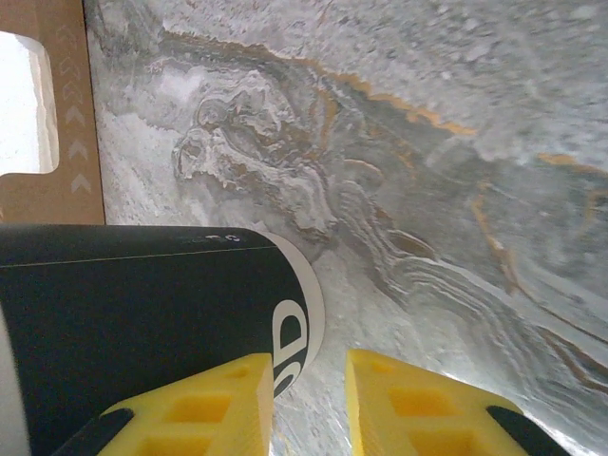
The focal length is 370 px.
**Check whether the point at [71, 57] lies at a greater depth than the cup at pixel [123, 313].
A: No
B: Yes**
B

**What's the z-distance of the point at [565, 297] from the camera?
A: 19cm
B: 9cm**
B

**Which is closer to where the photo was taken from, the point at [212, 22] or the point at [268, 389]?
A: the point at [212, 22]
B: the point at [268, 389]**
B

**Compute the depth of the point at [357, 201] in camera coordinates.
A: 4cm
B: 12cm
C: 9cm
D: 6cm**
B

**Is the point at [333, 416] further back in the scene than the point at [50, 185]?
A: Yes
B: No**
B

